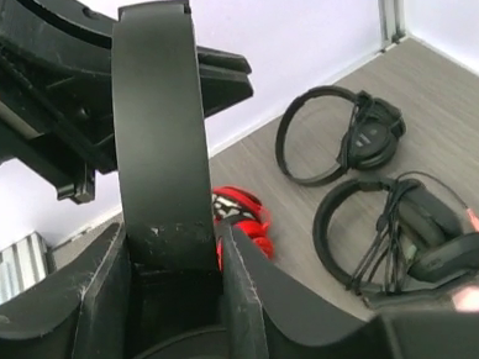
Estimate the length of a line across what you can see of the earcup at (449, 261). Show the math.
Physical size ~ 3.7 cm
Opposite edges: (444, 244), (455, 276)
Size in the image = sqrt((455 - 444)**2 + (276 - 244)**2) = 34 px
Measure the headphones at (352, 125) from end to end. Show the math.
Physical size ~ 18.2 cm
Opposite edges: (275, 149), (400, 111)
Size in the image = sqrt((400 - 275)**2 + (149 - 111)**2) = 131 px
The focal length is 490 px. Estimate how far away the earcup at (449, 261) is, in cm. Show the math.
Distance from the camera = focal length * physical size / size in the image = 490 * 3.7 / 34 = 53.3 cm
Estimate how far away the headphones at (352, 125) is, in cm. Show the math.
Distance from the camera = focal length * physical size / size in the image = 490 * 18.2 / 131 = 68.1 cm
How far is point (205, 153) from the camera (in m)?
0.128
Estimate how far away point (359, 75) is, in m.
0.799
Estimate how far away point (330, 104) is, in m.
0.783
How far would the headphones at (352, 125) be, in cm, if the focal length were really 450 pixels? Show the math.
Distance from the camera = focal length * physical size / size in the image = 450 * 18.2 / 131 = 62.5 cm
